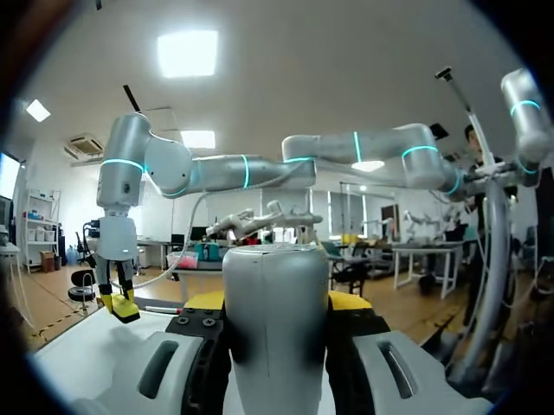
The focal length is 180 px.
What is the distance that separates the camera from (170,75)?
1.25 m

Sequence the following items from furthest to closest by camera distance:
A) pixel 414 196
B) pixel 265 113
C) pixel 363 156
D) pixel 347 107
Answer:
pixel 414 196 > pixel 265 113 > pixel 347 107 > pixel 363 156

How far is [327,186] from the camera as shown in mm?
5132

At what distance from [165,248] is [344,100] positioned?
4.85 m

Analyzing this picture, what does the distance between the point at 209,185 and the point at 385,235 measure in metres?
5.23

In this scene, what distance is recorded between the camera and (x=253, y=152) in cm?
358.8

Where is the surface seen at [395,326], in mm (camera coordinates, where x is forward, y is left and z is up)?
(1414, -1226, -1214)

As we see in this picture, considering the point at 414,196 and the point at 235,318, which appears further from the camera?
the point at 414,196

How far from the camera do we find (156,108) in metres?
1.77

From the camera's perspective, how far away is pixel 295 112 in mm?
2304

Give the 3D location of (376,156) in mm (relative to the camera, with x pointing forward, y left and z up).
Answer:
(461, -276, 168)

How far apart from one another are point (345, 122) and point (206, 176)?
2689 mm

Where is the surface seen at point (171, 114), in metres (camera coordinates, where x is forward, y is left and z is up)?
(2.012, 1.580, 1.438)

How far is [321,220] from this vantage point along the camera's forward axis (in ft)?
6.56

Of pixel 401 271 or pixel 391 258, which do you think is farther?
pixel 391 258

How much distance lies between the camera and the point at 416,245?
2804 mm

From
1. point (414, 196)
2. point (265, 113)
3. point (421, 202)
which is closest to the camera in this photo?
point (265, 113)

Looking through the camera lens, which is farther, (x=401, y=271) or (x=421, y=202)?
(x=401, y=271)

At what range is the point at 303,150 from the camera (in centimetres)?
51.0

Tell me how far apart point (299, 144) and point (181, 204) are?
15.080 ft

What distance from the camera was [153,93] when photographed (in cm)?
148.3

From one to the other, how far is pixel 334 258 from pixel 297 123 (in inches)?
80.09

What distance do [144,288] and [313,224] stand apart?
3038 mm
